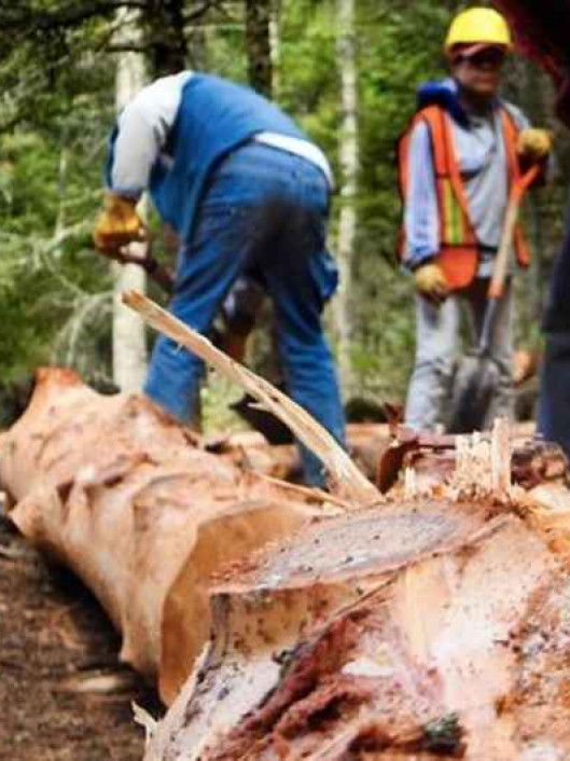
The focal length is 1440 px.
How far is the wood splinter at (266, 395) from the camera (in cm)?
169.5
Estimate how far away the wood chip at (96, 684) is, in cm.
352.0
